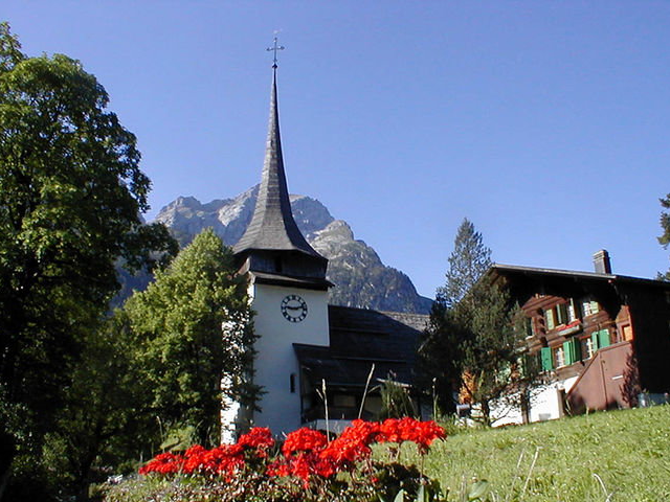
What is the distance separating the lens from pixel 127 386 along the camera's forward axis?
98.6 ft

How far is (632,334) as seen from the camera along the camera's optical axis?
88.5 ft

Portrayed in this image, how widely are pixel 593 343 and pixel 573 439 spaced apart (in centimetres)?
1870

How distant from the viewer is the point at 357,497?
807 centimetres

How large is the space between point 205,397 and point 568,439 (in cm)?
2312

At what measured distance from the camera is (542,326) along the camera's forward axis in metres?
32.2

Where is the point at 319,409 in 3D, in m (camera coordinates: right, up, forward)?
(-0.75, -7.88, 37.82)

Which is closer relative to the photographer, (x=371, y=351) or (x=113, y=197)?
(x=113, y=197)

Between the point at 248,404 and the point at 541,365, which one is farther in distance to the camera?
the point at 248,404

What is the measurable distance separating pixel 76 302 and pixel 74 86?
613 centimetres

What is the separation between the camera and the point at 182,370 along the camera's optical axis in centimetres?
3335

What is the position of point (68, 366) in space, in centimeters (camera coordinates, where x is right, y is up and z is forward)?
(-749, -325, 2146)

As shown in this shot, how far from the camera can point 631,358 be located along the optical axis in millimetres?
26755

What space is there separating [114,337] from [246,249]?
413 inches

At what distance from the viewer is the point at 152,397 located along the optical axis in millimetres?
32418

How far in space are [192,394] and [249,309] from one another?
5837 millimetres

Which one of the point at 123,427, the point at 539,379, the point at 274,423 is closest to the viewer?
the point at 539,379

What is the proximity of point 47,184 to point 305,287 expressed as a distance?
24.3 m

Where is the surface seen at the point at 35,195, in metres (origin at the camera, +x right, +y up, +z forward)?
(-7.97, 1.49, 20.28)

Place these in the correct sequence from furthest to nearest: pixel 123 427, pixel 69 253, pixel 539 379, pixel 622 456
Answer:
pixel 123 427, pixel 539 379, pixel 69 253, pixel 622 456

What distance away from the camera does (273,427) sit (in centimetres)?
3861

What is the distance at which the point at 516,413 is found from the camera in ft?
97.3

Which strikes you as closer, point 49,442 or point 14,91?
point 14,91
